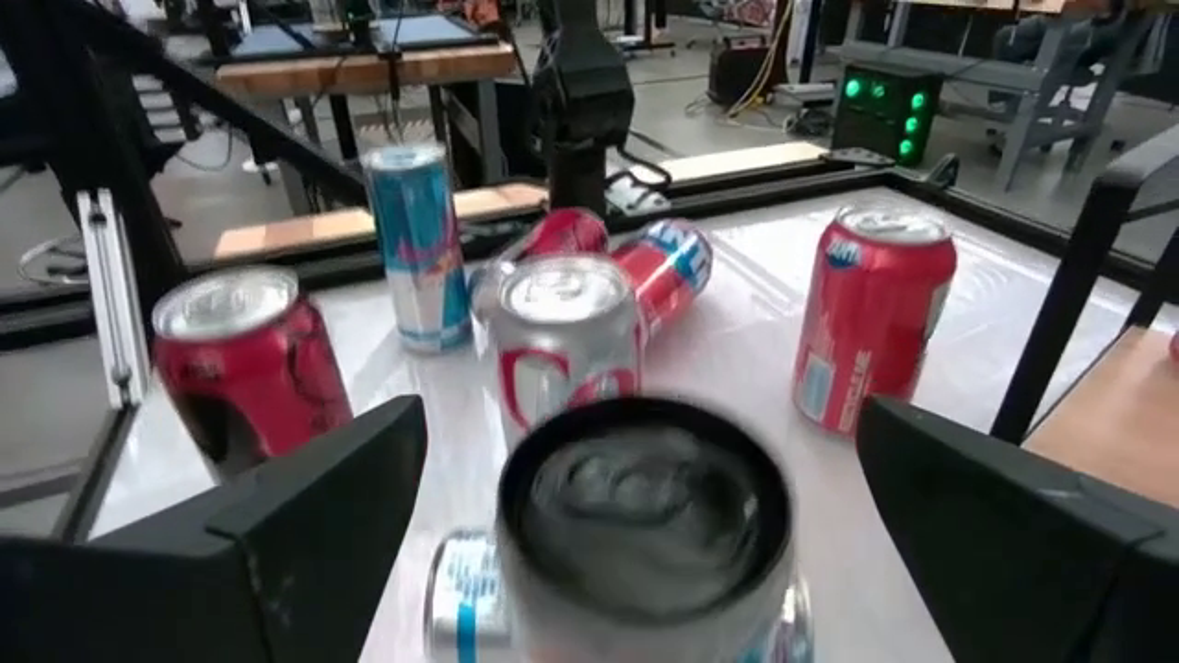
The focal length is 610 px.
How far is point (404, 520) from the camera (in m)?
0.096
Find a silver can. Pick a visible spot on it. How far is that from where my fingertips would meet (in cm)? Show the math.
Where the fingertips would meet: pixel (646, 435), depth: about 10.9 cm
Silver can: pixel (645, 525), depth: about 11.0 cm
Ahead = object depth - fingertip depth = 11.0 - 10.9 = 0.1 cm
Right of the fingertips: about 0.0 cm
Down from the fingertips: about 1.7 cm
Total distance = sqrt(ahead^2 + right^2 + down^2) = sqrt(0.1^2 + 0.0^2 + 1.7^2) = 1.7 cm
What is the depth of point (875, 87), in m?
3.318
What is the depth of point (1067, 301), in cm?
19.9
